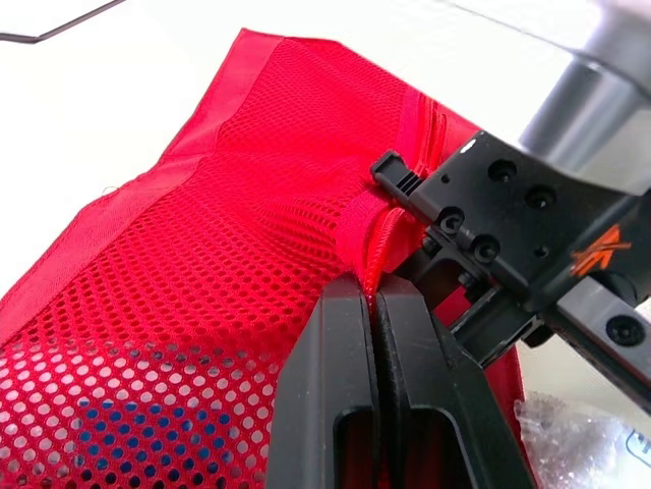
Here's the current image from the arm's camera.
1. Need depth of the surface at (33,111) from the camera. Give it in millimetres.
The camera is 248 mm from the surface at (33,111).
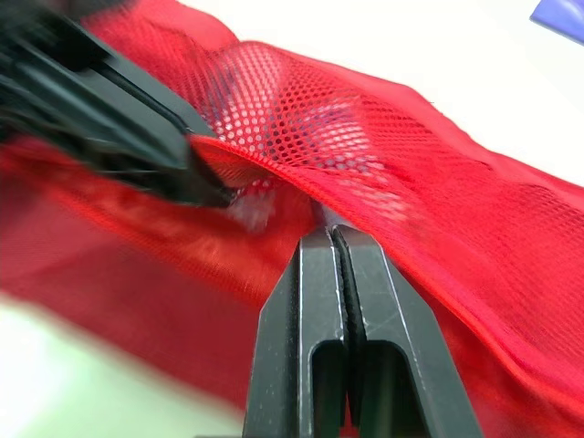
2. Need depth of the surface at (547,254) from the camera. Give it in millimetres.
The camera is 131 mm from the surface at (547,254).
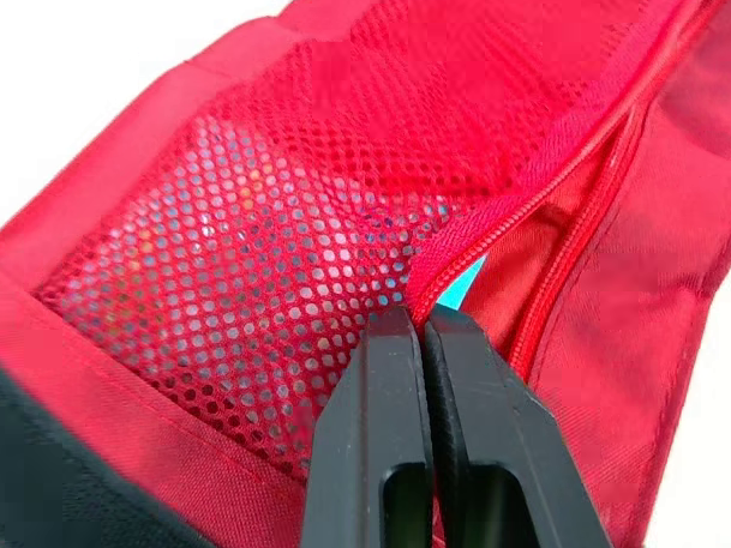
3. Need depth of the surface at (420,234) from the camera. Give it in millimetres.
The camera is 110 mm from the surface at (420,234).
